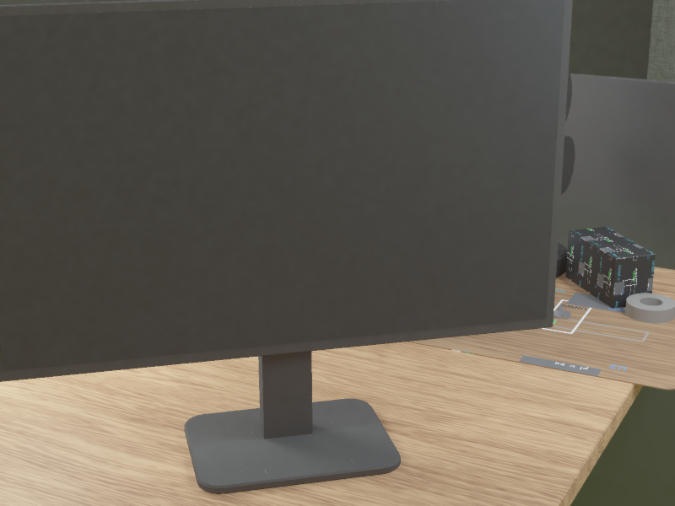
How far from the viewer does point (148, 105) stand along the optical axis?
114.9cm

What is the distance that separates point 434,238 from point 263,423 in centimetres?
27.8

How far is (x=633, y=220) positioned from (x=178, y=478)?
1.040 m

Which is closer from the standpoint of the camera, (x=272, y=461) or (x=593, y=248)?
(x=272, y=461)

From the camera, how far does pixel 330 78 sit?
1182mm

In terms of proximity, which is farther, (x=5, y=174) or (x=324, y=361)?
(x=324, y=361)

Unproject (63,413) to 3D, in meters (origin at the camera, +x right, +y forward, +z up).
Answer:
(-0.323, 1.389, -0.190)

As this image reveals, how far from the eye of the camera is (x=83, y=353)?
1.214 m

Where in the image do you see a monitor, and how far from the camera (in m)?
(275, 198), 1.209 m

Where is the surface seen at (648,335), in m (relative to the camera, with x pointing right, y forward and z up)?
(0.422, 1.601, -0.112)

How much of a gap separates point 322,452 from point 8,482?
33.3 centimetres

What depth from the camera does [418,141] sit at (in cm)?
122.6

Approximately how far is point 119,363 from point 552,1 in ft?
1.916

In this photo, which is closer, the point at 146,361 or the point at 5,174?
the point at 5,174

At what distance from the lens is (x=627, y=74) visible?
18.121ft

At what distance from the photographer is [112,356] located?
1223 millimetres

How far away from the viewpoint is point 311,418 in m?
1.311

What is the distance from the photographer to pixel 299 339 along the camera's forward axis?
1266 millimetres
